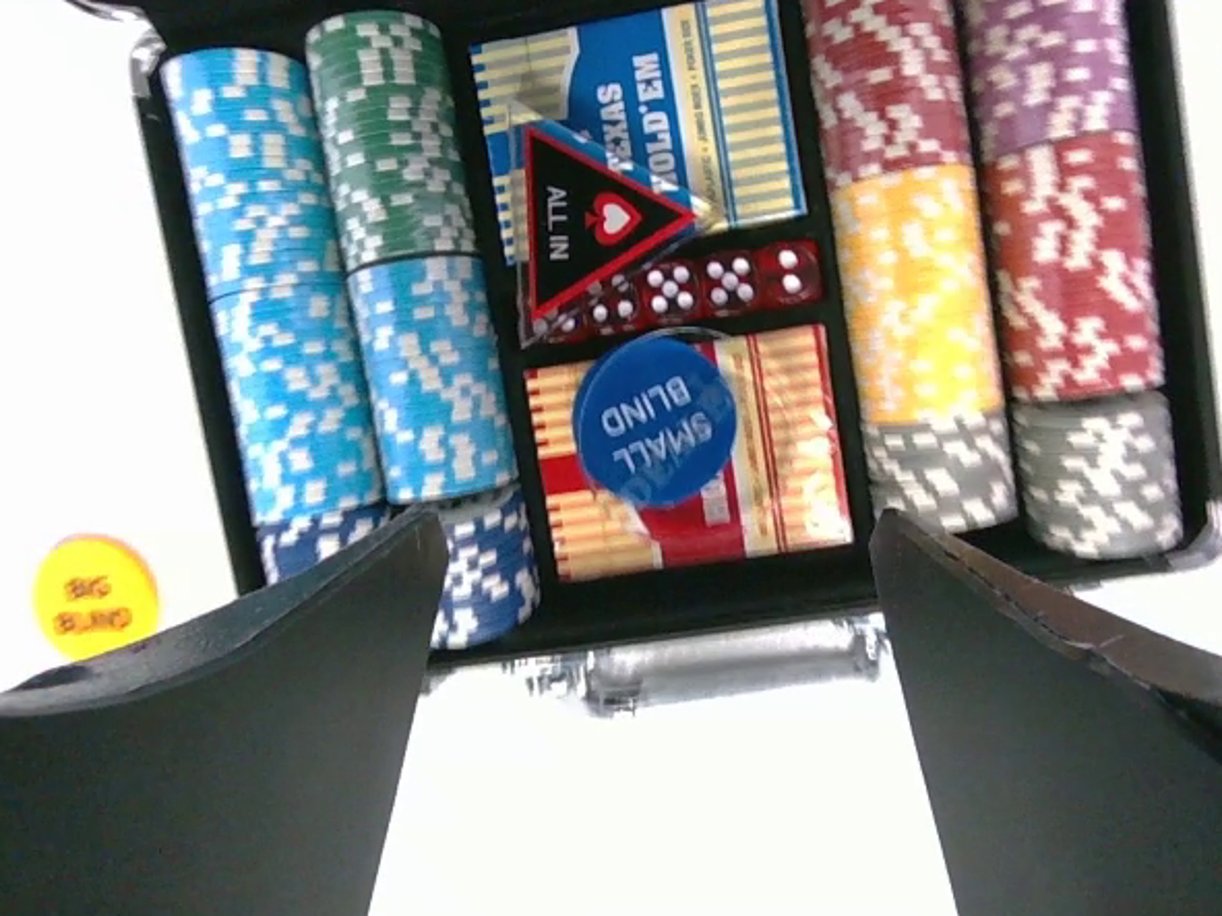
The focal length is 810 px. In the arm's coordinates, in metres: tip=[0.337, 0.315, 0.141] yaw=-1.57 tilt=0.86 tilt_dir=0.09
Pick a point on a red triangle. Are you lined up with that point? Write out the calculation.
Red triangle: at (588, 224)
Spot straight below the gripper: (692, 486)
Gap right in the picture ≈ -0.029 m
Gap up in the picture ≈ 0.076 m
Picture right, in the arm's axes = (cos(yaw), sin(yaw)) = (cos(-1.57), sin(-1.57)) = (0.001, -1.000)
Picture up, in the arm's axes = (-sin(yaw), cos(yaw)) = (1.000, 0.001)
Move = gap right × picture right + gap up × picture up = -0.029 × (0.001, -1.000) + 0.076 × (1.000, 0.001) = (0.076, 0.029) m
Target = tip + move = (0.337, 0.315) + (0.076, 0.029) = (0.413, 0.344) m
Length of the move = √(0.076² + 0.029²) = 0.081 m
Lined up (within 0.02 m)? 0.081 ≥ 0.02, so no
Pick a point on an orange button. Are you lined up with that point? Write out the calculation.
Orange button: at (96, 594)
Spot straight below the gripper: (692, 486)
Gap right in the picture ≈ -0.220 m
Gap up in the picture ≈ -0.043 m
Picture right, in the arm's axes = (cos(yaw), sin(yaw)) = (cos(-1.57), sin(-1.57)) = (0.001, -1.000)
Picture up, in the arm's axes = (-sin(yaw), cos(yaw)) = (1.000, 0.001)
Move = gap right × picture right + gap up × picture up = -0.220 × (0.001, -1.000) + (-0.043) × (1.000, 0.001) = (-0.043, 0.220) m
Target = tip + move = (0.337, 0.315) + (-0.043, 0.220) = (0.294, 0.535) m
Length of the move = √((-0.043)² + 0.220²) = 0.224 m
Lined up (within 0.02 m)? 0.224 ≥ 0.02, so no
